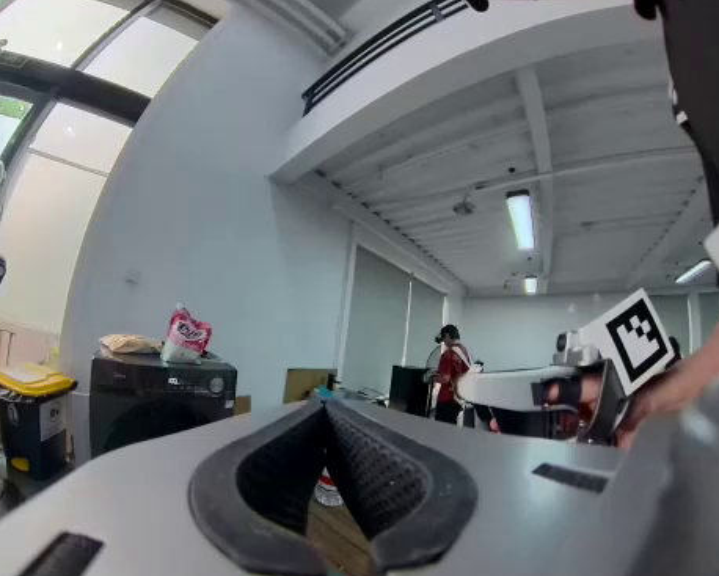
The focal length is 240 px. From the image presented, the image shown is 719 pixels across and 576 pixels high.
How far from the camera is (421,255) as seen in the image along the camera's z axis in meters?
4.17

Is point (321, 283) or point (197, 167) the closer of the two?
point (197, 167)

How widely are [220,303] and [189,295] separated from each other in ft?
0.81

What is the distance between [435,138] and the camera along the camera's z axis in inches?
71.35

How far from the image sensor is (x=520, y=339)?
4655 mm

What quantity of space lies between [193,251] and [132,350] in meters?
0.93

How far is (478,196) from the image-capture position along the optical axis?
250.3 centimetres

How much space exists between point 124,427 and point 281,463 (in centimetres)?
105.7

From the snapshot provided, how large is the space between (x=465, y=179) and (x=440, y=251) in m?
1.99

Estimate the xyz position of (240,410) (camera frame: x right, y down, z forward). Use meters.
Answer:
(-0.926, 0.992, 1.613)

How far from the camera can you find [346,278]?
2.78m

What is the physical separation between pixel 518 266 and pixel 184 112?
17.833ft

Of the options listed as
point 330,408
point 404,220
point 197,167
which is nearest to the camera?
point 330,408

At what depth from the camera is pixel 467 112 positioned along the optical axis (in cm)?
149.8

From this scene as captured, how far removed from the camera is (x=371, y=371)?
3276 millimetres

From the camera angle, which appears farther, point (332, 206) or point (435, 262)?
point (435, 262)

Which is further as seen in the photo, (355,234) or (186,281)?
(355,234)

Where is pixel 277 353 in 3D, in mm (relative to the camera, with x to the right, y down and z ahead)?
(-730, 597, 1987)

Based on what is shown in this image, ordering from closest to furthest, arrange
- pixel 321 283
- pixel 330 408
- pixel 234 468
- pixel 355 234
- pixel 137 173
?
pixel 234 468, pixel 330 408, pixel 137 173, pixel 321 283, pixel 355 234

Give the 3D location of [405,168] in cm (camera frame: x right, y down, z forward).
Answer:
(47.9, -118.0, 222.3)

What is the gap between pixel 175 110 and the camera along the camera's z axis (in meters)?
1.26

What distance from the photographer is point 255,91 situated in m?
1.83

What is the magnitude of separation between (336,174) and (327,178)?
12.4 cm
